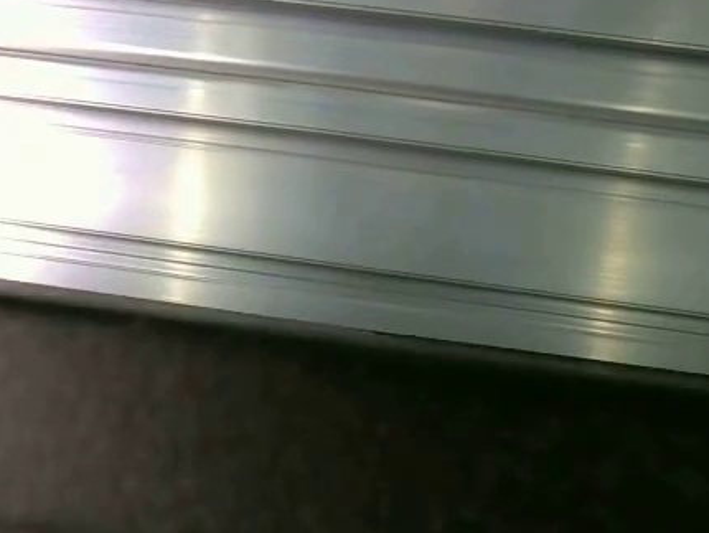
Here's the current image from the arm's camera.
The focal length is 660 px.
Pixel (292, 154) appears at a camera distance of 193 mm.
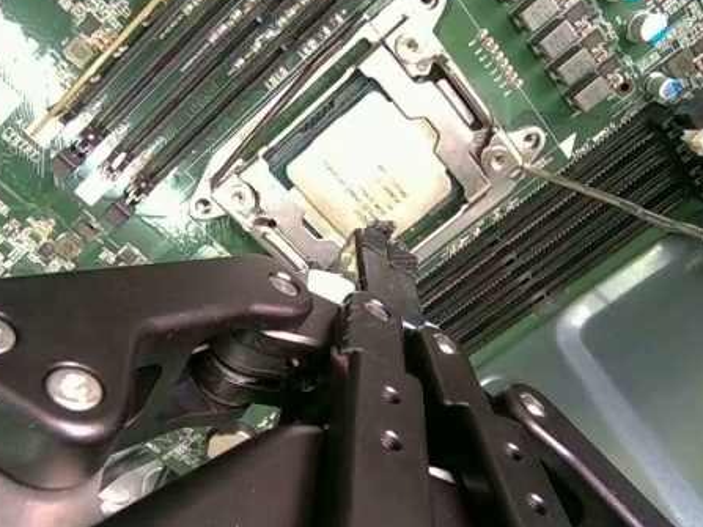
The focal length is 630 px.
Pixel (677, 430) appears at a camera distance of 179 mm.
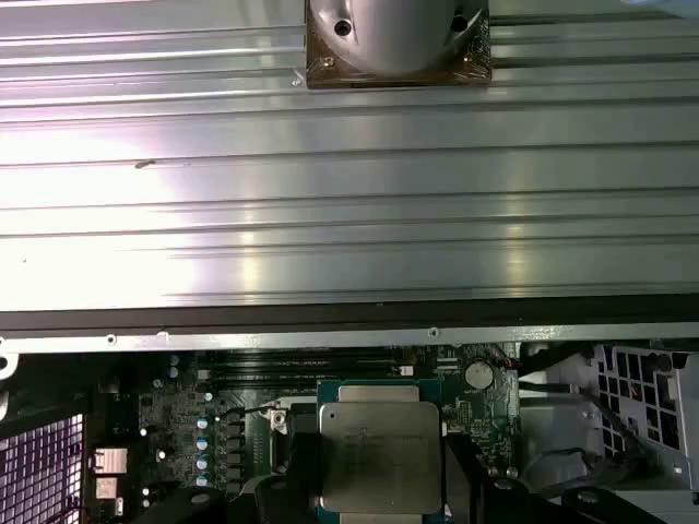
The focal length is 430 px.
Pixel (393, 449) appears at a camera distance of 150 mm.
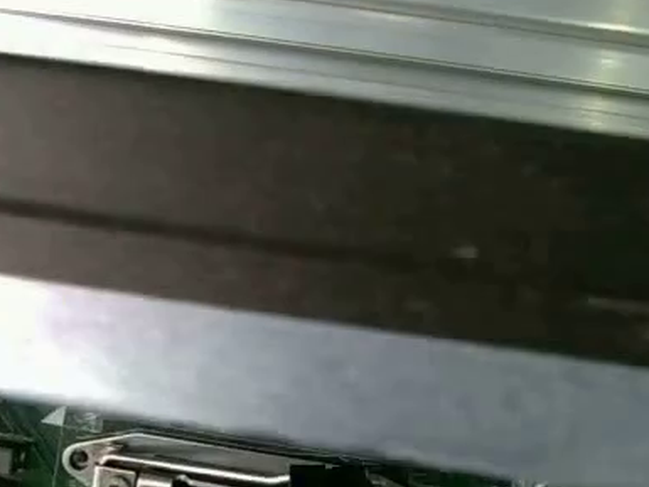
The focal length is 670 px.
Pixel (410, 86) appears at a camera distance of 195 mm.
